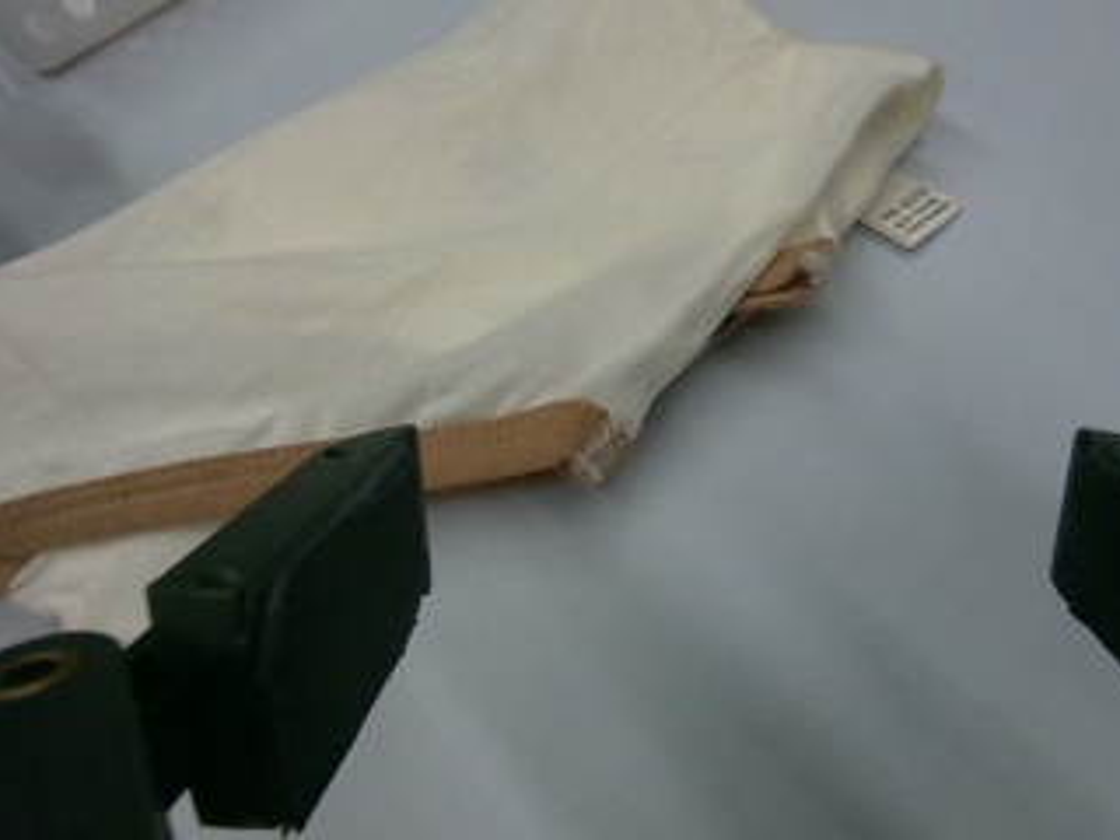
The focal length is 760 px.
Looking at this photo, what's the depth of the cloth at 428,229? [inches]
7.8 in.
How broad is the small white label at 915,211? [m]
Around 0.016 m, I'd say.
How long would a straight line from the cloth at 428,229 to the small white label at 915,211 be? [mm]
Estimated: 122 mm.
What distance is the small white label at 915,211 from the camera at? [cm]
17.9 cm, roughly.
